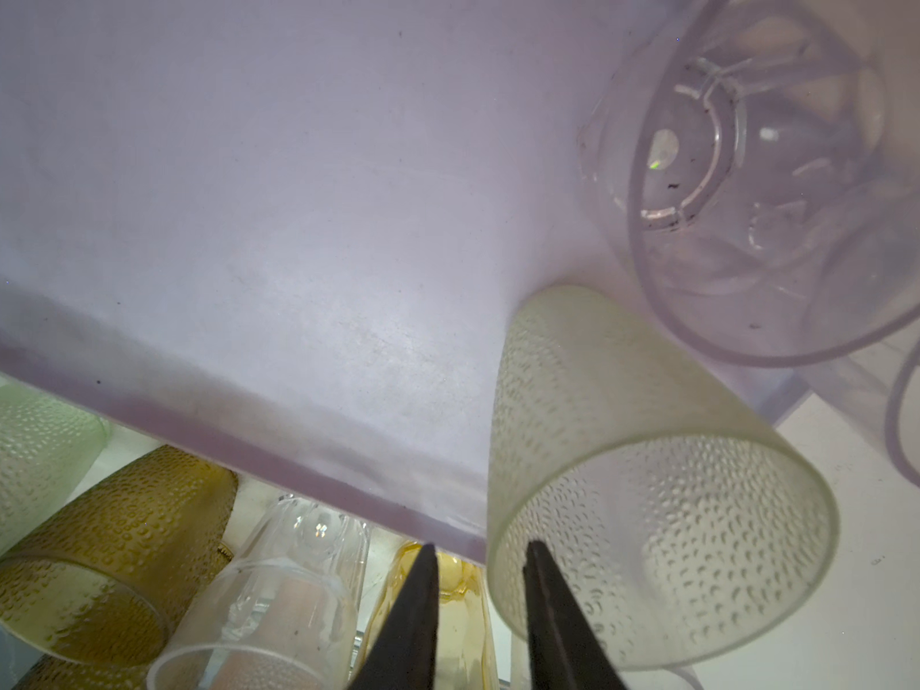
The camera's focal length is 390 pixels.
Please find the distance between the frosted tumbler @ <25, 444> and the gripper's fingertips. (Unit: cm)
21.7

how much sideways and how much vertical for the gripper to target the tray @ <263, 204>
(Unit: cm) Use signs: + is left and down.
8.7, -6.4

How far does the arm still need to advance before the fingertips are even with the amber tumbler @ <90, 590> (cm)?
6.1

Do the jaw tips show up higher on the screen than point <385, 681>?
yes

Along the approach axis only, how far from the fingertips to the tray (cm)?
10.8

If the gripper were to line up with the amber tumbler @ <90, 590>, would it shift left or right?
left

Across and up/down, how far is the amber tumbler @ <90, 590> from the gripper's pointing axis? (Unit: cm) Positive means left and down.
19.2, 10.3

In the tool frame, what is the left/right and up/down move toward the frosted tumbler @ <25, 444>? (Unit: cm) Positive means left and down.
20.1, 2.8

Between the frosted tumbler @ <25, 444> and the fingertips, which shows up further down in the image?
the fingertips

